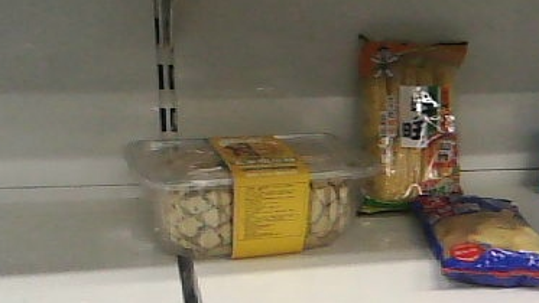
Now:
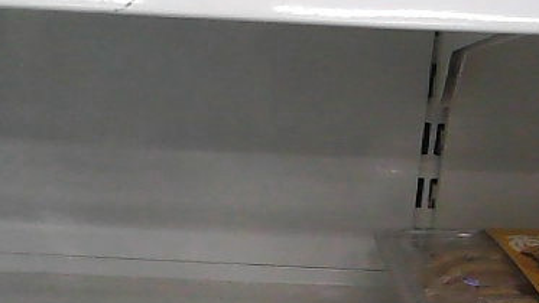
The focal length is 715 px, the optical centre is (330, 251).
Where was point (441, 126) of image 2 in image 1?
[171, 66]
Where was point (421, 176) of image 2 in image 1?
[162, 106]
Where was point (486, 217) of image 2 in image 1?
[215, 135]
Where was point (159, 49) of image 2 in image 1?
out of view
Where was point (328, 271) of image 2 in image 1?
[98, 188]
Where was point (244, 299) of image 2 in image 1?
[28, 211]
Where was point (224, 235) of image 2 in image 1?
[6, 164]
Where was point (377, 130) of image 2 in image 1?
[121, 71]
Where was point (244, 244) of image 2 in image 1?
[24, 170]
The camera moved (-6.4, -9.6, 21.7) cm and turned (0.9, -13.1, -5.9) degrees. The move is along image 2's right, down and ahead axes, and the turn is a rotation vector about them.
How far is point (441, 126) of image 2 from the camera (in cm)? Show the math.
Match in image 1: (171, 66)
Lens distortion: small
Without the rotation = (171, 66) rotated by (-0.9, 13.1, 5.9) degrees = (356, 75)
Disparity in x = 356 - 441 = -85 px
Pixels from centre = 356 - 330 = 26 px
Depth = (focal length * move right - pixels from centre * move ahead) / disparity = (715 * (-6.4) - 26 * 21.7) / (-85) = (-4576 - 564.2) / (-85) = -5140.2 / (-85) = 60.5 cm
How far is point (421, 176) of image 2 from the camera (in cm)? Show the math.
Match in image 1: (162, 106)
Lens distortion: small
Without the rotation = (162, 106) rotated by (-0.9, 13.1, 5.9) degrees = (343, 113)
Disparity in x = 343 - 421 = -78 px
Pixels from centre = 343 - 330 = 13 px
Depth = (focal length * move right - pixels from centre * move ahead) / disparity = (715 * (-6.4) - 13 * 21.7) / (-78) = (-4576 - 282.1) / (-78) = -4858.1 / (-78) = 62.3 cm
